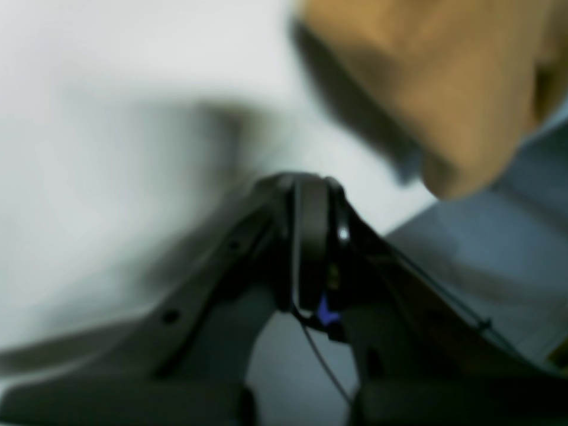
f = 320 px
<question>How much distance separates the camera from the point at 381,119 in inches?</question>
<answer>It's roughly 6.0in from the lens.</answer>
<question>Give me the range from the camera to the point at 396,211. Report lengths in inches.</question>
<answer>That's 8.2in.</answer>
<question>In three-dimensional space, how far apart are the point at 396,211 and the point at 357,119 in inches?</question>
<answer>They're about 3.3in apart.</answer>
<question>depth from camera for the point at 6,312
Report lengths in inches.</question>
<answer>The depth is 4.9in.</answer>
<question>In terms of distance from the camera, by what margin does the point at 357,119 exceed the point at 267,239 in inches?</question>
<answer>by 2.2in</answer>
<question>What is the true 3D distance from the point at 267,239 to the point at 13,302 in inches?</question>
<answer>approx 4.0in</answer>
<question>The point at 13,302 is how far from the camera in inches?</question>
<answer>Looks like 4.8in.</answer>
<question>From this vantage point, how far off is the point at 200,196 in inches?</question>
<answer>The camera is 5.3in from the point at 200,196.</answer>
